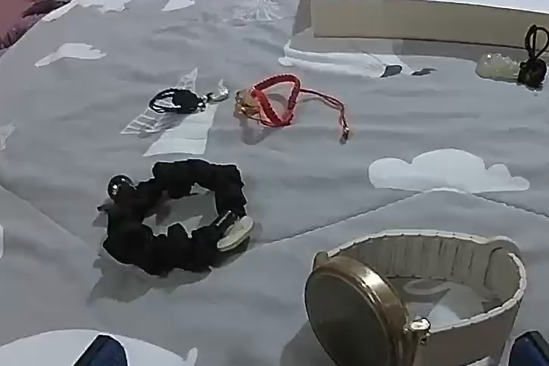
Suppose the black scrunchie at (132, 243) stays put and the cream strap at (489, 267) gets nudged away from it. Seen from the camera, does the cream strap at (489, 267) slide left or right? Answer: right
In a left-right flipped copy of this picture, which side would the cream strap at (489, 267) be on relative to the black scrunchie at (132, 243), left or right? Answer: left
